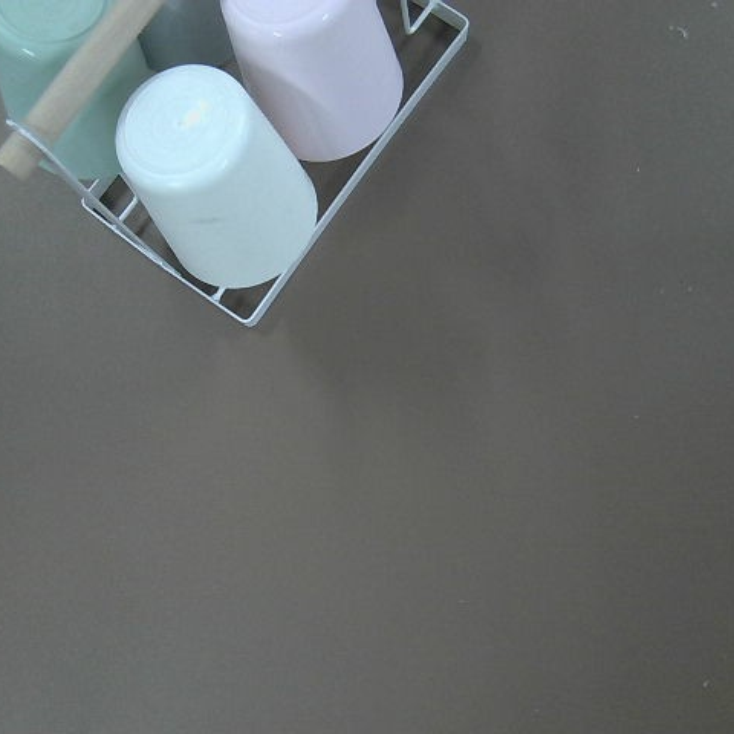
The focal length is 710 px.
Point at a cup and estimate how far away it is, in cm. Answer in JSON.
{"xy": [208, 167], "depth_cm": 26.7}
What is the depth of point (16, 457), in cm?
42.4
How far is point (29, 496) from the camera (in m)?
0.42
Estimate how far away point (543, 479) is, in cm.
39.5
